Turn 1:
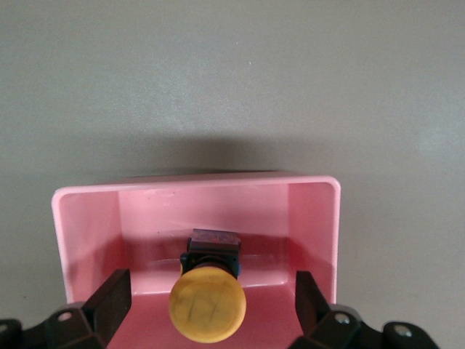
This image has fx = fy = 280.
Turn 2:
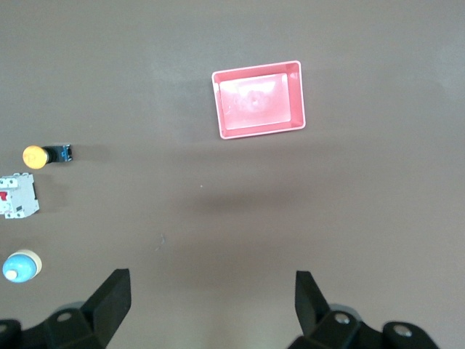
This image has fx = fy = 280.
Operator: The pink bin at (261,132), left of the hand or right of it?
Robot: right
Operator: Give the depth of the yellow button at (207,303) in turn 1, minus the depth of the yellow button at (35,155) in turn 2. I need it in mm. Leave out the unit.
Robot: -326
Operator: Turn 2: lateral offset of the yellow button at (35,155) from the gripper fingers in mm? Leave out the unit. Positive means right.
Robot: -317
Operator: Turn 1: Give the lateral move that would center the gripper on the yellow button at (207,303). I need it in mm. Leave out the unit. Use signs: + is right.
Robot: -3
